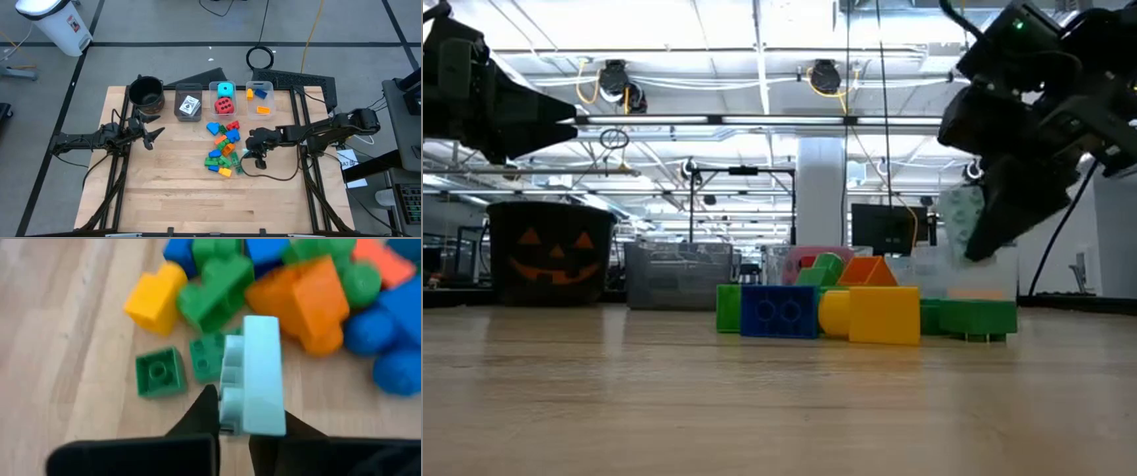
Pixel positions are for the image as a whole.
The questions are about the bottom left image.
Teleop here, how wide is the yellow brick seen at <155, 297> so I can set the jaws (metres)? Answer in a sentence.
A gripper closing on the yellow brick seen at <155, 297> needs an opening of about 0.037 metres.

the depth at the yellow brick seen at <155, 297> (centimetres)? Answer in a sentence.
The camera sees the yellow brick seen at <155, 297> at a depth of 17.1 centimetres.

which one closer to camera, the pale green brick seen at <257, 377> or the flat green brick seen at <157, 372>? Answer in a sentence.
Of the two, the pale green brick seen at <257, 377> and the flat green brick seen at <157, 372>, the one nearest the camera is the pale green brick.

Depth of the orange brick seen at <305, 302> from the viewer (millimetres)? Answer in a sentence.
The orange brick seen at <305, 302> lies at roughly 127 millimetres from the camera.

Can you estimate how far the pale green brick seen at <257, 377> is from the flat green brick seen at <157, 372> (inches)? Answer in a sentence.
The direct distance between the flat green brick seen at <157, 372> and the pale green brick seen at <257, 377> works out to 4.4 inches.

